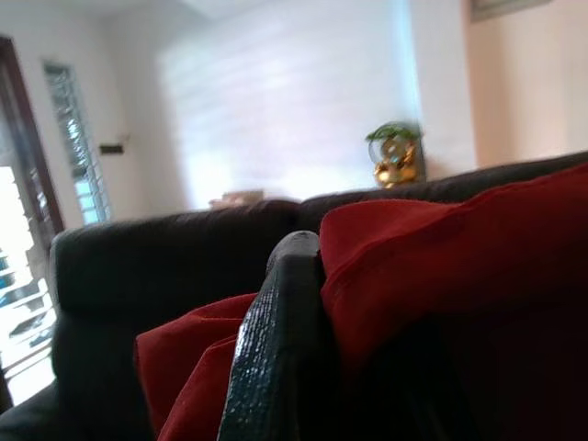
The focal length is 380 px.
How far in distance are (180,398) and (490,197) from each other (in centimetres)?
6.9

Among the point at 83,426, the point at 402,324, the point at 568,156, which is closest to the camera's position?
the point at 402,324

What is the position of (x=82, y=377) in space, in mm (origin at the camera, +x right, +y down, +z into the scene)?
(-478, 350, 815)

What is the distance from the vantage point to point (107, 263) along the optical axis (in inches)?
32.55

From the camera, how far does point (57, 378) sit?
0.84m

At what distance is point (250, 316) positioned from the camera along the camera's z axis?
0.06 metres

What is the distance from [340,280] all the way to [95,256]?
0.91 m

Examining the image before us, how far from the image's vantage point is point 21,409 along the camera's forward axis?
839 millimetres

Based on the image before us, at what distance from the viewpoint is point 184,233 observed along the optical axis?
0.80 m

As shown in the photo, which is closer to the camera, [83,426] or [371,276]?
[371,276]

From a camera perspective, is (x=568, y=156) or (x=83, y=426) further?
(x=83, y=426)

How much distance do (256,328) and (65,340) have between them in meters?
0.98

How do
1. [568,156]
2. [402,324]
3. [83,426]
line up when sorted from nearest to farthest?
[402,324]
[568,156]
[83,426]

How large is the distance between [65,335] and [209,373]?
0.97 meters

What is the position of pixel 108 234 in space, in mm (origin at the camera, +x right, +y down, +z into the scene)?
(-435, 35, 851)

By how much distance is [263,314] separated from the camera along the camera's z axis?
0.06 metres

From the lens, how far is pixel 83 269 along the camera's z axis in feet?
2.77

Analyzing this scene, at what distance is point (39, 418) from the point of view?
809mm

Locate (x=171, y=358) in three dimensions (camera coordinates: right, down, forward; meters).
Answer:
(-0.032, 0.035, 0.093)

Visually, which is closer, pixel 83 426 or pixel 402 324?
pixel 402 324

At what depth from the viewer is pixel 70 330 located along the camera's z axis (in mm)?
851

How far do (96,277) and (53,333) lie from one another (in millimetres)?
194
